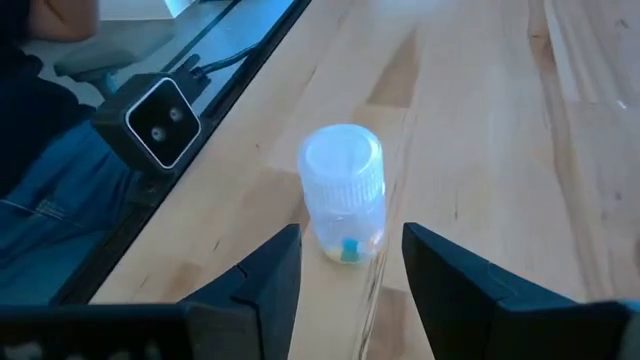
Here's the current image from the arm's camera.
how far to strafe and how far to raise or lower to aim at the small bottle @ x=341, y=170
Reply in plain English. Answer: 0.5 cm left and 1.8 cm up should do it.
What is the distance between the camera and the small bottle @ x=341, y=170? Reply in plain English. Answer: Its depth is about 11.5 cm.
